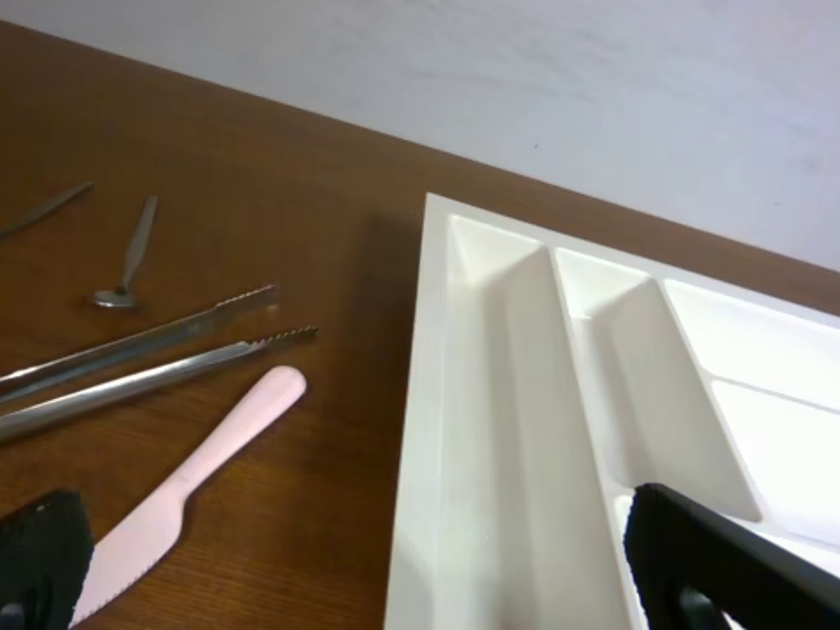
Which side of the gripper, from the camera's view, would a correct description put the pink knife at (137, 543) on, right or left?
left
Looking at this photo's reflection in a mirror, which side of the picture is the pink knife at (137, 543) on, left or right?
right
